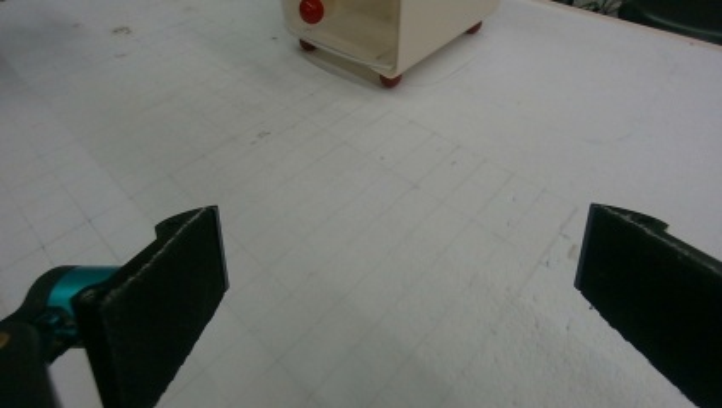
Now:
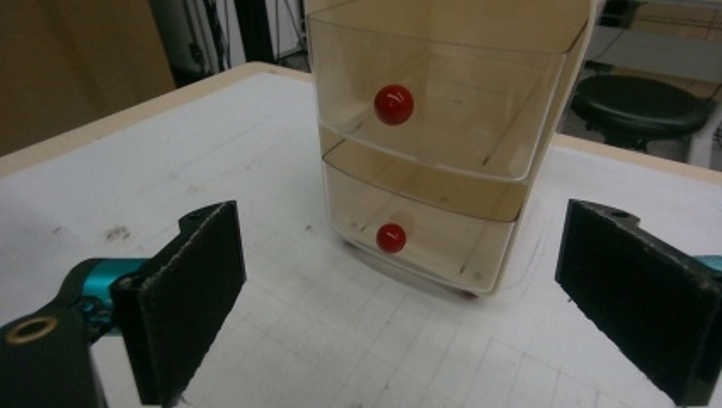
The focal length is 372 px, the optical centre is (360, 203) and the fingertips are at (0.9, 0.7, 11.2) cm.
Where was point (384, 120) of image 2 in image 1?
out of view
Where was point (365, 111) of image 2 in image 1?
out of view
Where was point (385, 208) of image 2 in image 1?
out of view
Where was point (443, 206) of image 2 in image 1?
out of view
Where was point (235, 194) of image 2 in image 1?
[222, 14]
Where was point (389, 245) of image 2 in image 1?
[308, 14]
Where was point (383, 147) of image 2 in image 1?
out of view
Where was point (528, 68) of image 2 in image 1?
out of view
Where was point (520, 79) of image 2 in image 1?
out of view
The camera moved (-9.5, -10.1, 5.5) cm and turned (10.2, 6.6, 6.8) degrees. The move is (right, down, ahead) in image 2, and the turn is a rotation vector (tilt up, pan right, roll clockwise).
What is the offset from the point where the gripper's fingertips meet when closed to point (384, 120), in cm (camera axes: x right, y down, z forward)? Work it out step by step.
In image 1: out of view, so can't triangulate
Depth ≈ 17.1 cm
Right of the camera = (x - centre x) × depth / focal length = (384 - 360) × 17.1 / 372 = 1.1 cm
Down from the camera = (y - centre y) × depth / focal length = (120 - 203) × 17.1 / 372 = -3.8 cm
From the fingertips = (right, down, depth) - fingertips = (1.1, -3.8, 17.1) - (0.9, 0.7, 11.2) = (0.2, -4.5, 5.9) cm
Between the fingers? no
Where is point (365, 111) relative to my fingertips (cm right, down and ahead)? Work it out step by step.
In image 1: out of view, so can't triangulate
Depth ≈ 19.3 cm
Right of the camera = (x - centre x) × depth / focal length = (365 - 360) × 19.3 / 372 = 0.3 cm
Down from the camera = (y - centre y) × depth / focal length = (111 - 203) × 19.3 / 372 = -4.8 cm
From the fingertips = (right, down, depth) - fingertips = (0.3, -4.8, 19.3) - (0.9, 0.7, 11.2) = (-0.6, -5.5, 8.1) cm
Between the fingers? no
